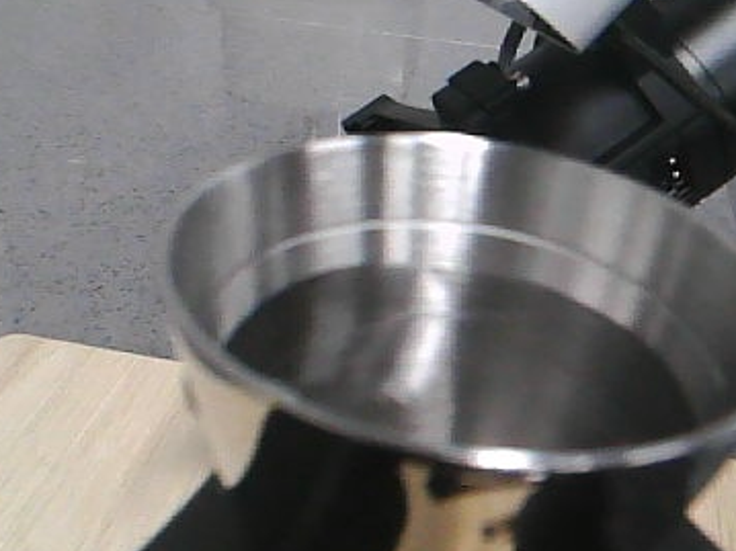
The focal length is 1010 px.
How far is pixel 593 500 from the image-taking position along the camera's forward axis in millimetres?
70

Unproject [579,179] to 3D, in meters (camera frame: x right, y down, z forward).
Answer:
(0.023, -0.011, 0.110)

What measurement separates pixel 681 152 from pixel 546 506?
0.709ft

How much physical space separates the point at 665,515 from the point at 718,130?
213 mm

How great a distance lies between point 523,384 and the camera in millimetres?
116

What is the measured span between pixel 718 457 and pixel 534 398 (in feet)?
0.136

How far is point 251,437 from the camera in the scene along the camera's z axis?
7.5 centimetres

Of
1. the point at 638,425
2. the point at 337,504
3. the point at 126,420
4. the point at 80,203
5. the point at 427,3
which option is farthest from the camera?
the point at 427,3

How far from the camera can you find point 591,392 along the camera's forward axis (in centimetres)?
11.1

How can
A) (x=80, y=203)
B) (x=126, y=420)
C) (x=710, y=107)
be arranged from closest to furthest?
(x=710, y=107) → (x=126, y=420) → (x=80, y=203)

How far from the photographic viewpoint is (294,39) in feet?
2.444

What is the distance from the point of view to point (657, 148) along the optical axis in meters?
0.261

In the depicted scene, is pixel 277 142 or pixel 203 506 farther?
pixel 277 142

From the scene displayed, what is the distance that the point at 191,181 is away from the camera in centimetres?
53.9

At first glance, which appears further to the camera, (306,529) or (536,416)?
(536,416)

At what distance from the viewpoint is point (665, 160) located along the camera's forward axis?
26.6 cm

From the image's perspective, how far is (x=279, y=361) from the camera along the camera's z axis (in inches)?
4.31

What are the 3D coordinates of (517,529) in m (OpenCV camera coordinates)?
(0.010, 0.017, 0.071)

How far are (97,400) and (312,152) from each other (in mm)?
268

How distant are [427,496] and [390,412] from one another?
47mm

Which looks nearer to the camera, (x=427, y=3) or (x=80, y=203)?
(x=80, y=203)

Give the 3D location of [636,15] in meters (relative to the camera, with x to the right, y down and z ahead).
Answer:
(0.073, -0.071, 0.267)

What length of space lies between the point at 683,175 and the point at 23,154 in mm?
389
